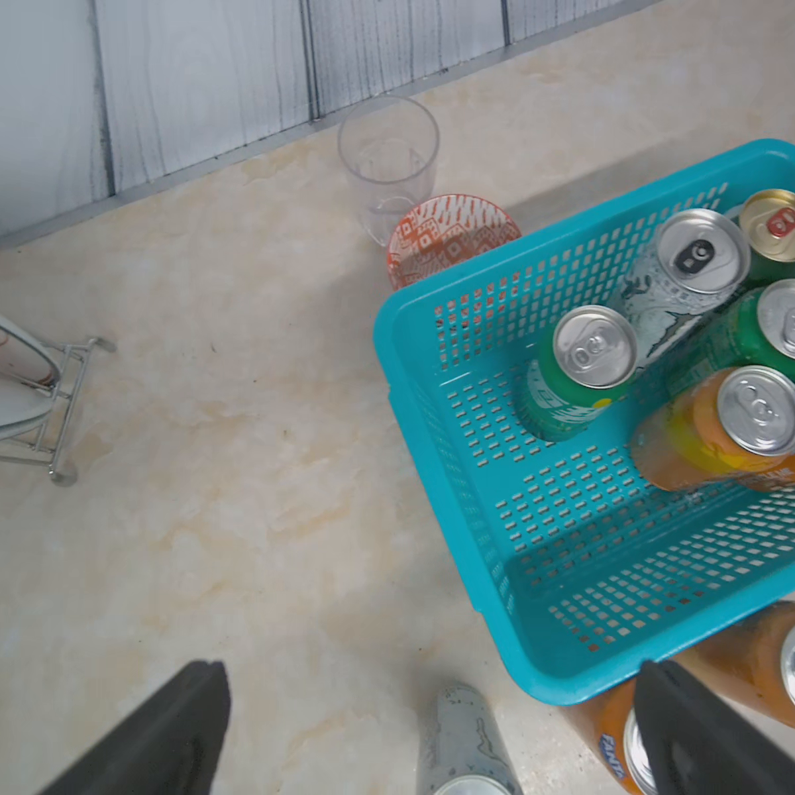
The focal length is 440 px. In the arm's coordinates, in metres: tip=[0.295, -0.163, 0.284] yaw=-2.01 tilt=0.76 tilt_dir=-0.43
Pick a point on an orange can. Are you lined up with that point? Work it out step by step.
Orange can: at (731, 426)
Going straight down, the gripper lands at: (418, 590)
Offset right in the image ≈ 0.187 m
Offset up in the image ≈ 0.092 m
Image right, in the arm's axes = (cos(yaw), sin(yaw)) = (cos(-2.01), sin(-2.01)) = (-0.425, -0.905)
Image up, in the arm's axes = (-sin(yaw), cos(yaw)) = (0.905, -0.425)
Move = offset right × image right + offset up × image up = 0.187 × (-0.425, -0.905) + 0.092 × (0.905, -0.425) = (0.004, -0.208) m
New position = tip + move = (0.295, -0.163) + (0.004, -0.208) = (0.299, -0.371) m
Distance to move = √(0.004² + (-0.208)²) = 0.208 m
Lined up (within 0.02 m)? 0.208 ≥ 0.02, so no
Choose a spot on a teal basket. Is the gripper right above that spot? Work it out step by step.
Teal basket: at (608, 570)
Going straight down, the gripper lands at: (418, 590)
Offset right in the image ≈ 0.149 m
Offset up in the image ≈ 0.015 m
Image right, in the arm's axes = (cos(yaw), sin(yaw)) = (cos(-2.01), sin(-2.01)) = (-0.425, -0.905)
Image up, in the arm's axes = (-sin(yaw), cos(yaw)) = (0.905, -0.425)
Move = offset right × image right + offset up × image up = 0.149 × (-0.425, -0.905) + 0.015 × (0.905, -0.425) = (-0.050, -0.141) m
New position = tip + move = (0.295, -0.163) + (-0.050, -0.141) = (0.245, -0.304) m
Distance to move = √((-0.050)² + (-0.141)²) = 0.150 m
Lined up (within 0.02 m)? 0.150 ≥ 0.02, so no
